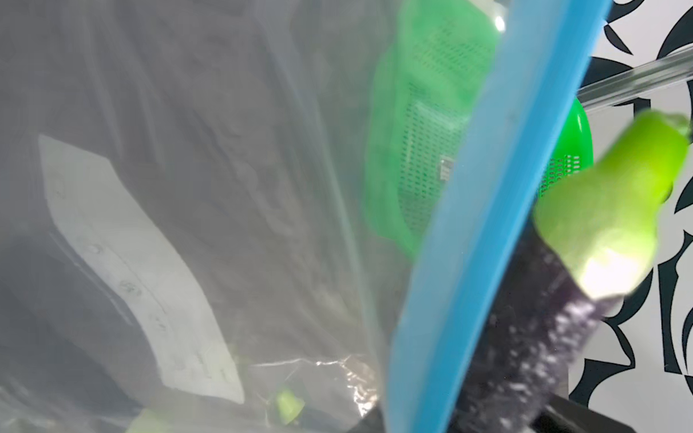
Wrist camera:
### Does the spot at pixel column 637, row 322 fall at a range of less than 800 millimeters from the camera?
yes

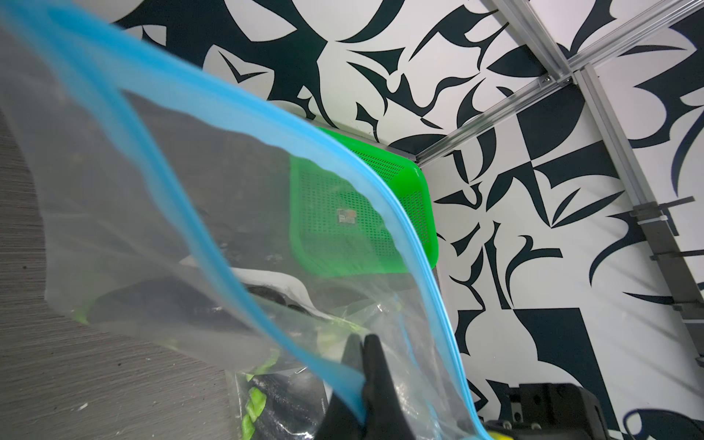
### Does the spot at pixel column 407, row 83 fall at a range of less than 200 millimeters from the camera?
no

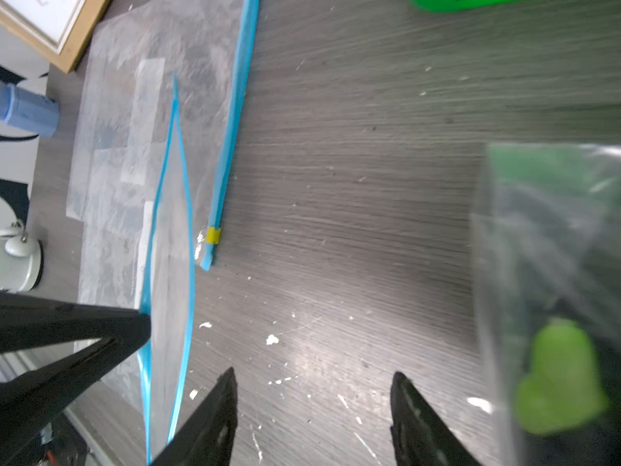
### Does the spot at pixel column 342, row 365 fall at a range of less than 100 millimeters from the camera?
no

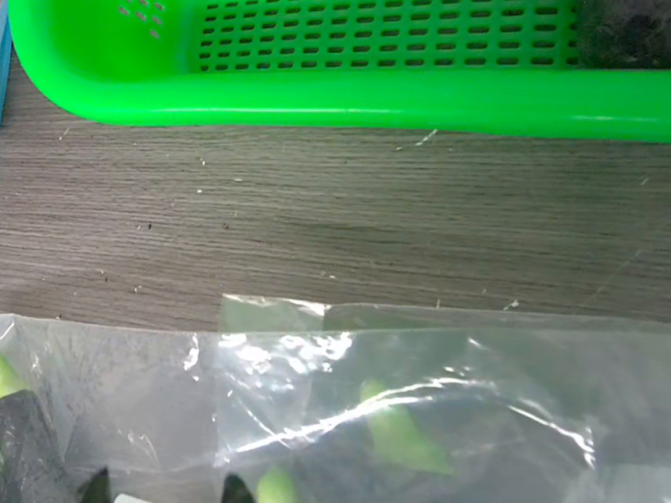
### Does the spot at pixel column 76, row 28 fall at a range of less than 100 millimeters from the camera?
no

